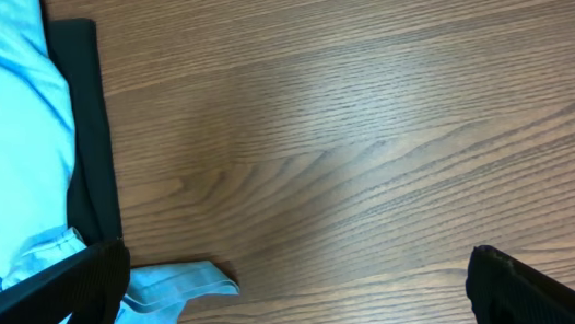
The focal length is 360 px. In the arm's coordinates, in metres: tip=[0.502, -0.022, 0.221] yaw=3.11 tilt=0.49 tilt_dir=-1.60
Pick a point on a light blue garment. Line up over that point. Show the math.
Light blue garment: pixel (11, 119)
Spot straight below the gripper: (299, 177)
Error right in the image ~ -0.248 m
Error up in the image ~ 0.047 m
Image right, in the arm's axes = (cos(yaw), sin(yaw)) = (cos(3.11), sin(3.11)) = (-1.000, 0.032)
Image up, in the arm's axes = (-sin(yaw), cos(yaw)) = (-0.032, -1.000)
Move = error right * image right + error up * image up = -0.248 * (-1.000, 0.032) + 0.047 * (-0.032, -1.000) = (0.246, -0.055) m
Target = tip + move = (0.502, -0.022) + (0.246, -0.055) = (0.748, -0.077) m
Distance to move = sqrt(0.246**2 + (-0.055)**2) = 0.252 m
Lined up before the move (within 0.02 m)? 0.252 >= 0.02, so no
